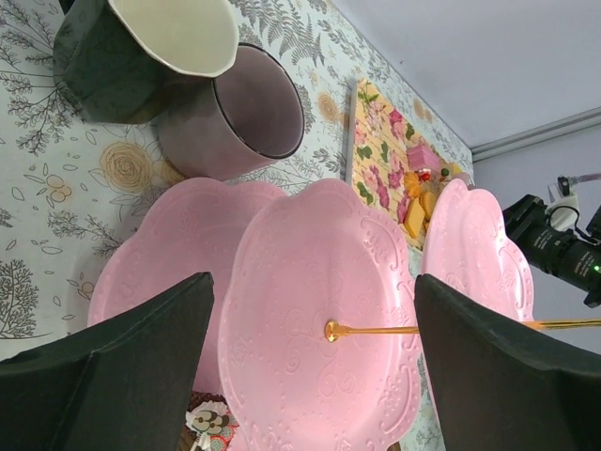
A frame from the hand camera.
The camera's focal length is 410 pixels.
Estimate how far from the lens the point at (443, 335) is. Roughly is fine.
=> 4 in.
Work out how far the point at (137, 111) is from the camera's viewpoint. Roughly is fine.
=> 10 in.
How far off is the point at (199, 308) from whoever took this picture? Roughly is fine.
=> 5 in.
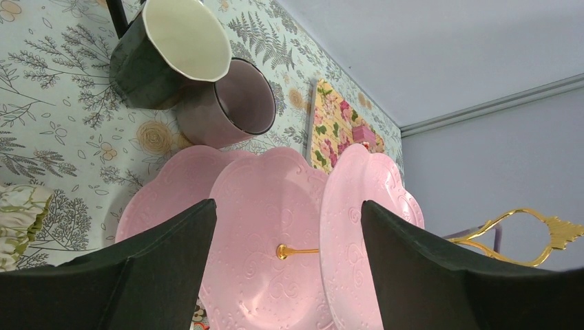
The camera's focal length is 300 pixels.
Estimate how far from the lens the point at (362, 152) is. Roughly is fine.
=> 8 in.
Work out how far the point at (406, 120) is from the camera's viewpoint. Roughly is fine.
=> 37 in.
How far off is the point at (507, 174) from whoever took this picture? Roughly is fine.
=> 30 in.
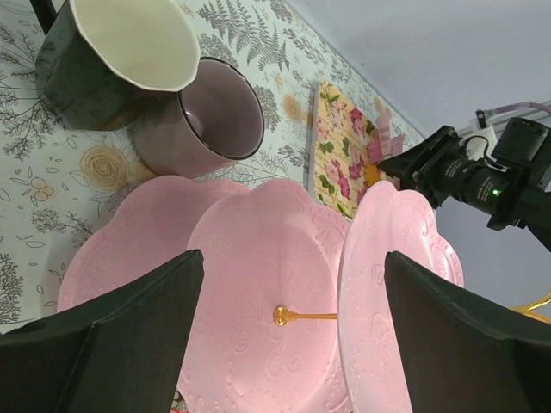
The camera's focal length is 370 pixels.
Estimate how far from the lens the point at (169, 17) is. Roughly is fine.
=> 10 in.
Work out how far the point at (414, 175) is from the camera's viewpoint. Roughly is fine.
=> 20 in.
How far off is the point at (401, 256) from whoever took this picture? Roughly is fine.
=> 5 in.
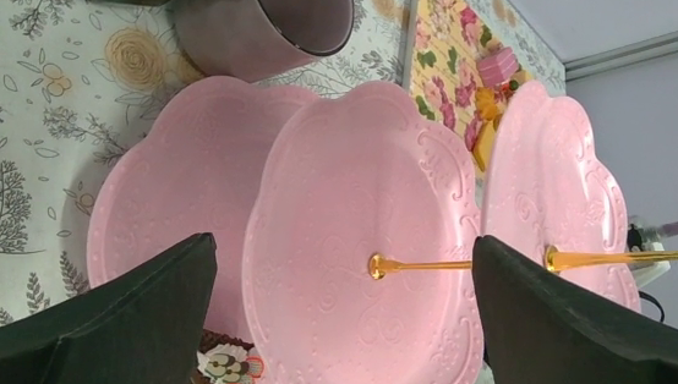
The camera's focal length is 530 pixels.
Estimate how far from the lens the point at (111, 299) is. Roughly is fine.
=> 4 in.
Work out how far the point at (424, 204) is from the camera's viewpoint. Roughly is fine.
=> 12 in.
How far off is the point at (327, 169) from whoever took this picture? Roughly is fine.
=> 10 in.
